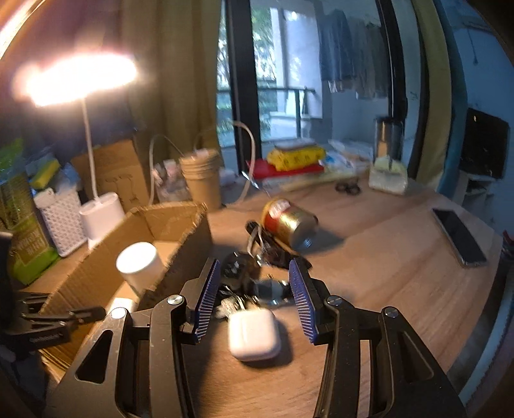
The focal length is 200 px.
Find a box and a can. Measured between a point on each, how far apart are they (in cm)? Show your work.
Box: at (118, 167), depth ~ 31.8 cm
Can: at (293, 225), depth ~ 24.4 cm
Offset in the image plane ~ 33.2 cm
Depth offset = 31.8 - 24.4 = 7.4 cm
Distance = sqrt(offset in the image plane**2 + depth offset**2) = sqrt(33.2**2 + 7.4**2) = 34.0 cm
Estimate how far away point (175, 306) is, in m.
0.071
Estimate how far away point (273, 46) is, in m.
1.935
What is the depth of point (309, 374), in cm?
12.2
